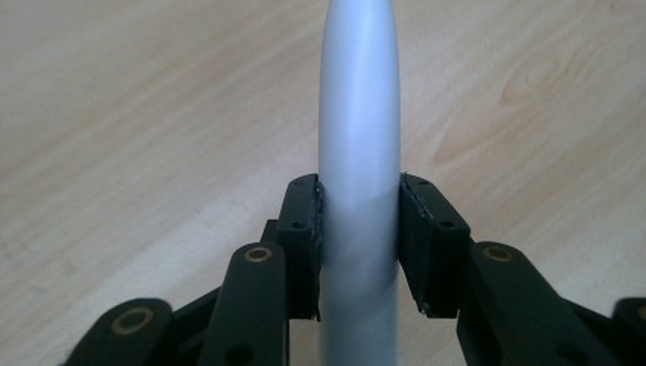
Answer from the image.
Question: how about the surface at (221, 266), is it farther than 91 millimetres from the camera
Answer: Yes.

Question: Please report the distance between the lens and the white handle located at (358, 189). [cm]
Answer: About 9.1 centimetres.

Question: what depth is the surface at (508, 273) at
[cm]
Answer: About 6.5 centimetres.

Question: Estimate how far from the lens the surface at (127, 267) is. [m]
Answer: About 0.170 metres.

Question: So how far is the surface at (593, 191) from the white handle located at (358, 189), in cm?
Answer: About 17.3 centimetres.

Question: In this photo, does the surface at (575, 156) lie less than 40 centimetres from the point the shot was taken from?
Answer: Yes.

